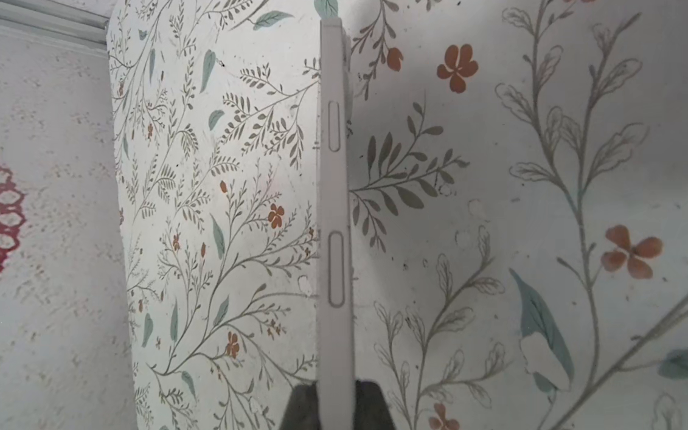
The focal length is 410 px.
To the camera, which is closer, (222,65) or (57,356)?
(222,65)

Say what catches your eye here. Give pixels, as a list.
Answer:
- phone (335, 189)

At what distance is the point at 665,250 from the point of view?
0.109 metres

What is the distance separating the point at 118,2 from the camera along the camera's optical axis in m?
0.465

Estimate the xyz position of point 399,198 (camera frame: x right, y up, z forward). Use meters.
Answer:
(0.023, 0.007, 0.172)

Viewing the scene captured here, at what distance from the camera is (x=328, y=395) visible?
82 millimetres

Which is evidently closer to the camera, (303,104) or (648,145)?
(648,145)

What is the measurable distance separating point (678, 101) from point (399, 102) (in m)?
0.093

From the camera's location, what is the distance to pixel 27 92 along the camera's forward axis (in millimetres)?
472

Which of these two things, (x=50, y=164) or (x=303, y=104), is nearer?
(x=303, y=104)

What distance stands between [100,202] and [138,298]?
15.9 cm

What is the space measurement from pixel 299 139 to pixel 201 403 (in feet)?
0.664

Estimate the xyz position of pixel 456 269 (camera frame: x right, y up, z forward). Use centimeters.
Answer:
(4.1, -1.8, 15.4)

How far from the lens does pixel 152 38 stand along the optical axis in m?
0.384

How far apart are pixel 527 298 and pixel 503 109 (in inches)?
2.34

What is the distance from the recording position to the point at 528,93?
0.131 meters

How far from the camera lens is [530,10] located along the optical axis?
0.129 metres

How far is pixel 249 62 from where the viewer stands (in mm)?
257
